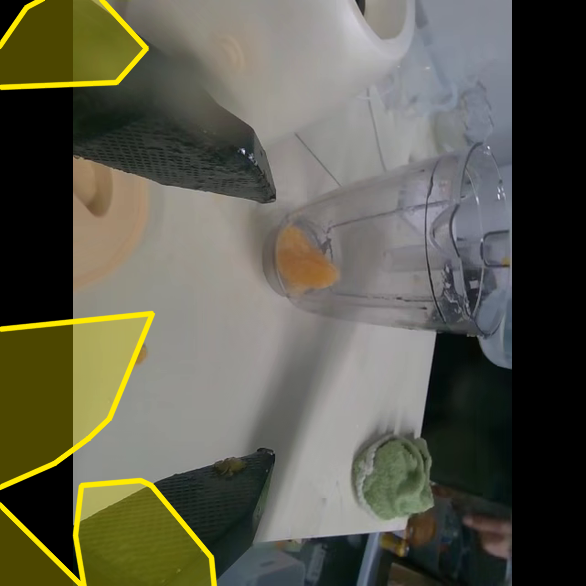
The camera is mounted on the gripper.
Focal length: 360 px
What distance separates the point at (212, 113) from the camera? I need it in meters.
0.063 m

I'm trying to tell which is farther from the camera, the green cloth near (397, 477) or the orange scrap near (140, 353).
the green cloth

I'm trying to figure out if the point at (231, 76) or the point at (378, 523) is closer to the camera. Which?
the point at (231, 76)

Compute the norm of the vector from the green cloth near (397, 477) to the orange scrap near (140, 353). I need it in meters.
0.364 m

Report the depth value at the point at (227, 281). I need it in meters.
0.298 m

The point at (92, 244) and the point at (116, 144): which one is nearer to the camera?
the point at (116, 144)

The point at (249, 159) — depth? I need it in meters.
0.073 m

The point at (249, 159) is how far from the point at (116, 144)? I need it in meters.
0.025 m

